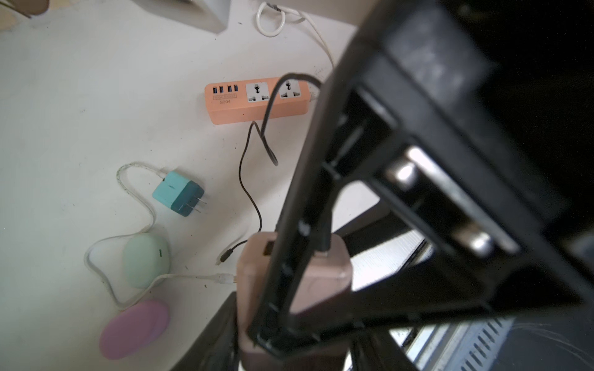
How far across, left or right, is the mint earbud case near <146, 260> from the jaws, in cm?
left by 16.8

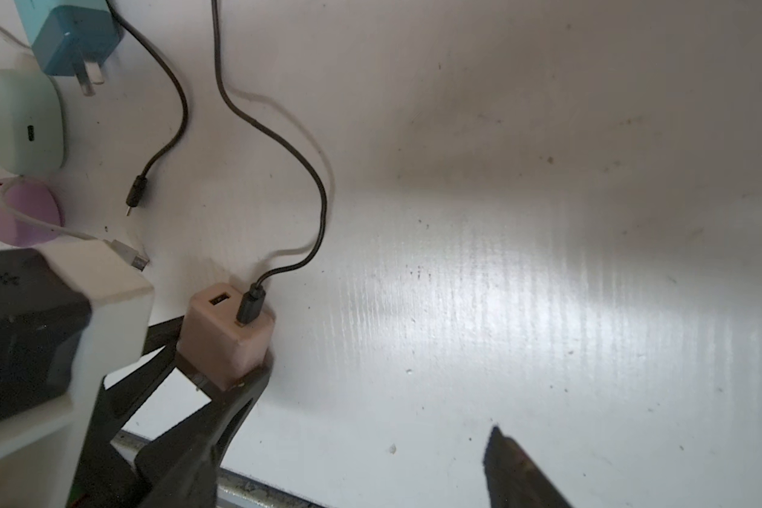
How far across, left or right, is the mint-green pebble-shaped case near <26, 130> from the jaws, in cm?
left by 19.2

